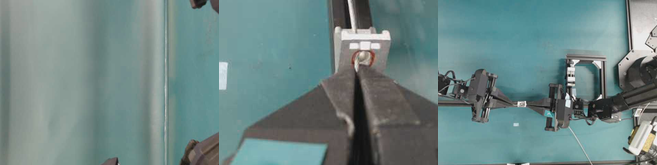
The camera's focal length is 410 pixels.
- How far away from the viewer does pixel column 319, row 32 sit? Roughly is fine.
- 0.24 m
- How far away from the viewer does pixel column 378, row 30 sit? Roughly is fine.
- 0.25 m
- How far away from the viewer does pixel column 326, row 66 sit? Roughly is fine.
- 0.23 m
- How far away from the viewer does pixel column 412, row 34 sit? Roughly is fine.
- 0.25 m
